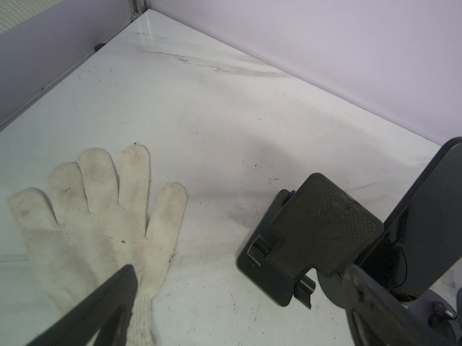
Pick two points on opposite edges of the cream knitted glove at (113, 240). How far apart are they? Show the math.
Real size ≈ 15.6 cm
Endpoints: (13, 216), (171, 254)
Apparent size = sqrt((171 - 13)^2 + (254 - 216)^2) = 163 px
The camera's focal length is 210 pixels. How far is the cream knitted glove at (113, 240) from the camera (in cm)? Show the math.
Depth = focal length * real size / apparent size = 210 * 15.6 / 163 = 20.1 cm
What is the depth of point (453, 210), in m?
0.16
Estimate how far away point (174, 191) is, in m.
0.25
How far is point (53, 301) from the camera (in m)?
0.18
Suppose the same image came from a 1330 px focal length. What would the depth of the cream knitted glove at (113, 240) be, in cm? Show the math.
Depth = focal length * real size / apparent size = 1330 * 15.6 / 163 = 127.3 cm
